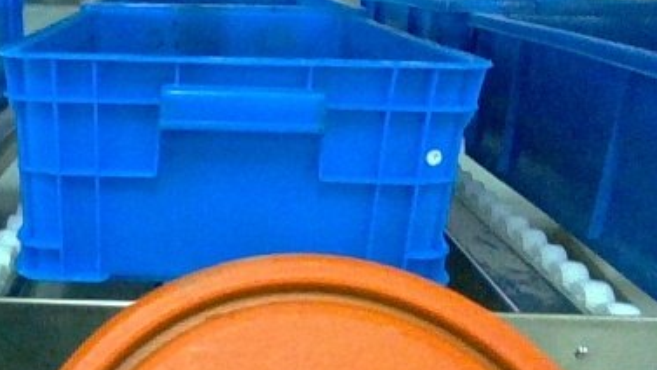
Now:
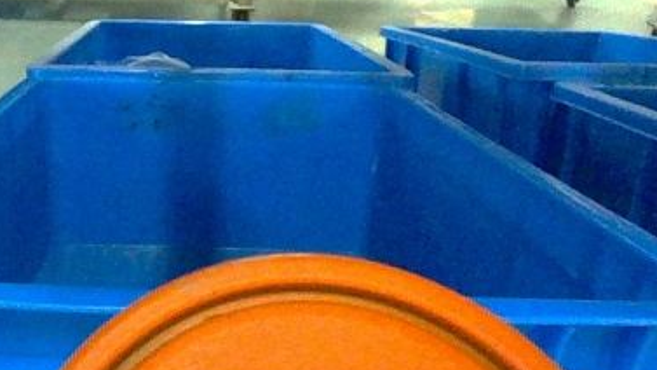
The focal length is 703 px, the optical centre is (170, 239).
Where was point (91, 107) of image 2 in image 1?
[129, 31]
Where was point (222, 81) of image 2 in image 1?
[225, 11]
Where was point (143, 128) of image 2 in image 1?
[167, 47]
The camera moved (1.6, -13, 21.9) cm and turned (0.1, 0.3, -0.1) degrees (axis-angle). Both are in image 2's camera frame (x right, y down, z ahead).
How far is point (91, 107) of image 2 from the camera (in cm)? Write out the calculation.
Same point in image 1: (129, 31)
Lens distortion: small
With the camera's turn undone = (129, 31) rotated by (-0.1, -0.3, 0.1) degrees = (126, 32)
Parallax in y = 32 − 107 = -75 px
Pixels from centre = 32 − 239 = -207 px
Depth = (focal length × move down − pixels from centre × move ahead) ÷ parallax = (703 × (-13) − (-207) × 21.9) ÷ (-75) = (-9139 − (-4533.3)) ÷ (-75) = -4605.7 ÷ (-75) = 61.4 cm
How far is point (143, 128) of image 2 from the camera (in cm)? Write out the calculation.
Same point in image 1: (167, 47)
Lens distortion: small
With the camera's turn undone = (167, 47) rotated by (-0.1, -0.3, 0.1) degrees = (164, 48)
Parallax in y = 48 − 128 = -80 px
Pixels from centre = 48 − 239 = -191 px
Depth = (focal length × move down − pixels from centre × move ahead) ÷ parallax = (703 × (-13) − (-191) × 21.9) ÷ (-80) = (-9139 − (-4182.9)) ÷ (-80) = -4956.1 ÷ (-80) = 62.0 cm
